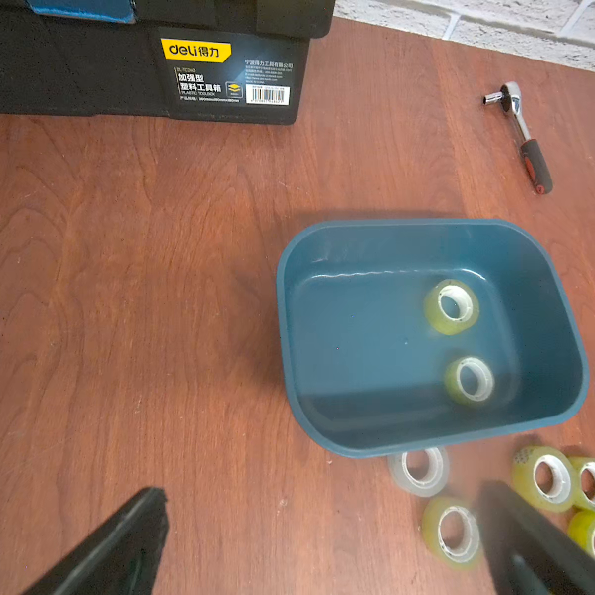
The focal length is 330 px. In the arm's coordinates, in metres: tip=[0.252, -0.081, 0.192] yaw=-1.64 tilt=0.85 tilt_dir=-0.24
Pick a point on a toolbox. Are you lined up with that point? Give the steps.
Toolbox: pixel (175, 58)
Where the gripper would land, going straight down: (281, 461)
Offset right in the image ≈ -0.107 m
Offset up in the image ≈ 0.297 m
Image right, in the arm's axes = (cos(yaw), sin(yaw)) = (cos(-1.64), sin(-1.64)) = (-0.069, -0.998)
Image up, in the arm's axes = (-sin(yaw), cos(yaw)) = (0.998, -0.069)
Move = offset right · image right + offset up · image up = -0.107 · (-0.069, -0.998) + 0.297 · (0.998, -0.069) = (0.304, 0.086) m
Target = tip + move = (0.252, -0.081) + (0.304, 0.086) = (0.556, 0.005) m
Distance to move = √(0.304² + 0.086²) = 0.316 m
Lined up (within 0.02 m)? 0.316 ≥ 0.02, so no
